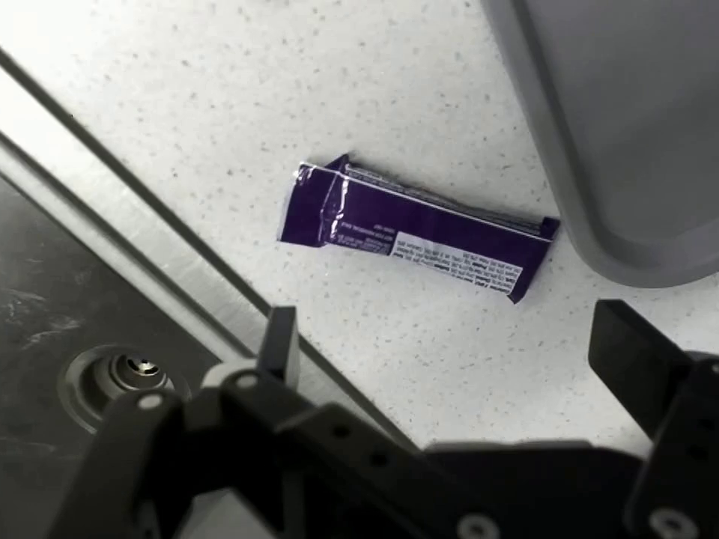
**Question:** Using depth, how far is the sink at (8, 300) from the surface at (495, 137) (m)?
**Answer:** 0.402

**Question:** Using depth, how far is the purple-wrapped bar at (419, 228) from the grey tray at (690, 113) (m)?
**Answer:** 0.142

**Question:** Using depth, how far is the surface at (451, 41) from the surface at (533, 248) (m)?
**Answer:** 0.110

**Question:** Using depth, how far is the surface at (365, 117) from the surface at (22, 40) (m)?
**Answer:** 0.158

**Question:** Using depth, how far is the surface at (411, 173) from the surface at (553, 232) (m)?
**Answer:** 0.080

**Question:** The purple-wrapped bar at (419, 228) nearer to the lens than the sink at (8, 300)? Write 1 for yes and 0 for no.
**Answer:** 1

